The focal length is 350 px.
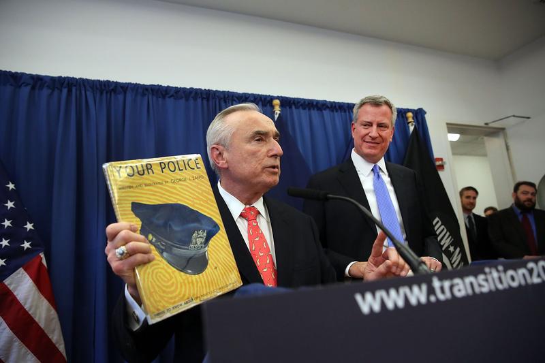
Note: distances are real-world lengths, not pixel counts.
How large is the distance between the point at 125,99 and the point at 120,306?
6.40 ft

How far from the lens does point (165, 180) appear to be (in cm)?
99

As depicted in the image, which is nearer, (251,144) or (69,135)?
(251,144)

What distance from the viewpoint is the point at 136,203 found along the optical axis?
915 mm

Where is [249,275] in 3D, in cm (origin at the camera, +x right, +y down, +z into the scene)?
(-8, 34, 126)

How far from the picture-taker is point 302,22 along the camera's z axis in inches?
140

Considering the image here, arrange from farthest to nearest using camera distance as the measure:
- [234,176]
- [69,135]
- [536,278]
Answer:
1. [69,135]
2. [234,176]
3. [536,278]

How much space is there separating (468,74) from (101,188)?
4.41 m

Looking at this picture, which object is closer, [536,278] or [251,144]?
[536,278]

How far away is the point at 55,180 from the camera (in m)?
2.23

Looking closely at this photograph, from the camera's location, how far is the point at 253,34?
3.34 m

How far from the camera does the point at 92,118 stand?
246cm

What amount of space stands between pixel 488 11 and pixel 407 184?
8.41 ft

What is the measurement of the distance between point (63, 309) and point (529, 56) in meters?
5.51

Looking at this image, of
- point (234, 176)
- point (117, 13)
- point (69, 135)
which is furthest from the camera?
point (117, 13)

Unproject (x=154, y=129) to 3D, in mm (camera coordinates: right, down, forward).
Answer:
(-893, -391, 2623)

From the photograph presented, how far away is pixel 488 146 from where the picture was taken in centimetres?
473

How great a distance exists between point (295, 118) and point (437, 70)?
220cm

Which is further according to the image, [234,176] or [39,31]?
[39,31]

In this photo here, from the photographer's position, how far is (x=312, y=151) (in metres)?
3.19

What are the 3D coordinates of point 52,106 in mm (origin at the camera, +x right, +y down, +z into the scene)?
(-1534, -523, 2424)

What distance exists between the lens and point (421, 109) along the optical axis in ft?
12.3

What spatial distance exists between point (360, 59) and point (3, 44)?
10.4ft
